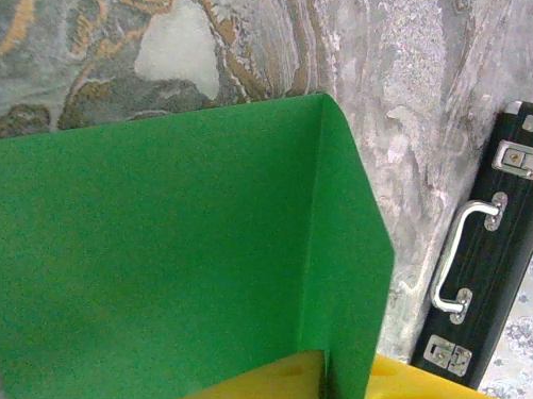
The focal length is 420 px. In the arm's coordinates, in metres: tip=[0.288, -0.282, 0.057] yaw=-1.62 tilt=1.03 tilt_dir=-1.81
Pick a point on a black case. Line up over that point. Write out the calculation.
Black case: pixel (489, 262)
Spot straight below the gripper: (211, 305)
Gap right in the picture ≈ 0.274 m
Gap up in the picture ≈ -0.175 m (measured in the arm's xy plane; from this camera angle, the point appears above the landing spot)
Picture right, in the arm's axes = (cos(yaw), sin(yaw)) = (cos(-1.62), sin(-1.62)) = (-0.049, -0.999)
Picture up, in the arm's axes = (-sin(yaw), cos(yaw)) = (0.999, -0.049)
Move = gap right · picture right + gap up · picture up = 0.274 · (-0.049, -0.999) + (-0.175) · (0.999, -0.049) = (-0.188, -0.265) m
Goal = tip + move = (0.288, -0.282) + (-0.188, -0.265) = (0.100, -0.547) m
Length of the move = √((-0.188)² + (-0.265)²) = 0.325 m
Lined up to begin with (within 0.02 m)? 0.325 ≥ 0.02, so no
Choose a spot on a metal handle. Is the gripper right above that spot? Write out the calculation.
Metal handle: pixel (495, 209)
Spot straight below the gripper: (211, 305)
Gap right in the picture ≈ 0.287 m
Gap up in the picture ≈ -0.126 m (measured in the arm's xy plane; from this camera angle, the point appears above the landing spot)
Picture right, in the arm's axes = (cos(yaw), sin(yaw)) = (cos(-1.62), sin(-1.62)) = (-0.049, -0.999)
Picture up, in the arm's axes = (-sin(yaw), cos(yaw)) = (0.999, -0.049)
Move = gap right · picture right + gap up · picture up = 0.287 · (-0.049, -0.999) + (-0.126) · (0.999, -0.049) = (-0.140, -0.281) m
Goal = tip + move = (0.288, -0.282) + (-0.140, -0.281) = (0.148, -0.563) m
Length of the move = √((-0.140)² + (-0.281)²) = 0.314 m
Lined up (within 0.02 m)? 0.314 ≥ 0.02, so no
